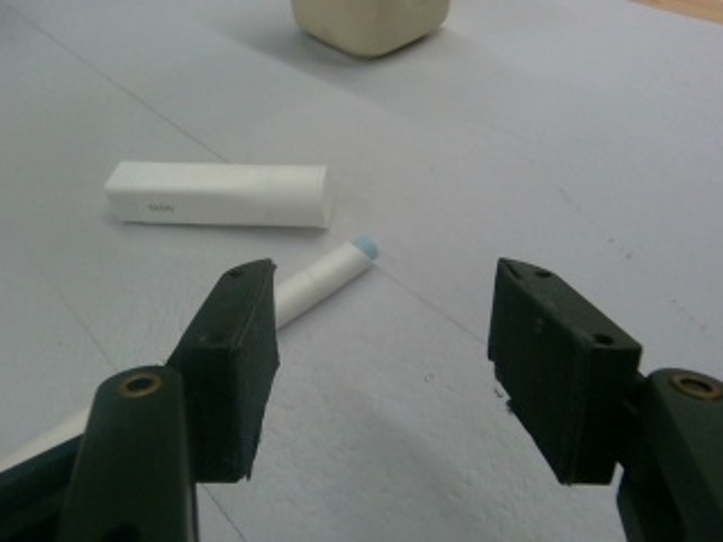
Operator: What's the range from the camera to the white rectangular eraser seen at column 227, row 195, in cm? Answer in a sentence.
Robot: The estimated depth of the white rectangular eraser seen at column 227, row 195 from the camera is 18.9 cm.
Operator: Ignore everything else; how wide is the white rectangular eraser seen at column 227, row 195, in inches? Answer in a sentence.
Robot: The physical width of the white rectangular eraser seen at column 227, row 195 comes out to 0.9 in.
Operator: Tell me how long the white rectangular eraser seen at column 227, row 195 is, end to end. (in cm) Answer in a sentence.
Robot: The longest visible dimension of the white rectangular eraser seen at column 227, row 195 is 8.8 cm.
